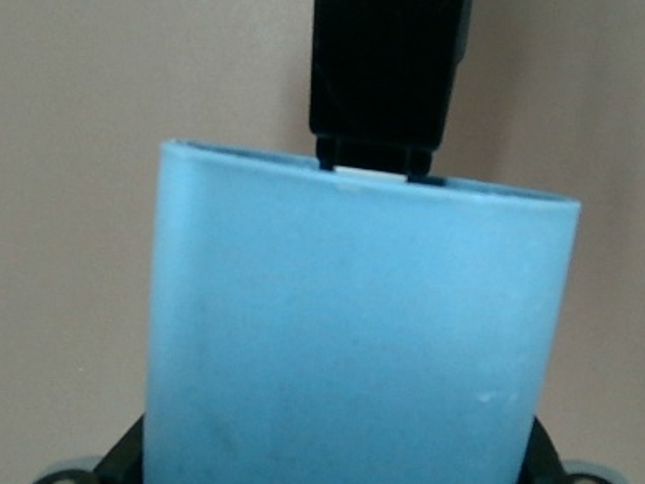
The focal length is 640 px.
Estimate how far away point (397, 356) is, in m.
0.107
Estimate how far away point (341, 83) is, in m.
0.138
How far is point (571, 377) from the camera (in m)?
0.432
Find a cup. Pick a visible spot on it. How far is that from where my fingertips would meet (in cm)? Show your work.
Where the fingertips would meet: at (341, 437), depth ≈ 16.4 cm
Cup: at (352, 325), depth ≈ 10.5 cm
Forward = object depth - fingertip depth = 10.5 - 16.4 = -5.9 cm
Right of the fingertips ≈ 0.6 cm
Down from the fingertips ≈ -4.1 cm
Straight-line distance = √(forward² + right² + down²) = √((-5.9)² + 0.6² + (-4.1)²) = 7.2 cm
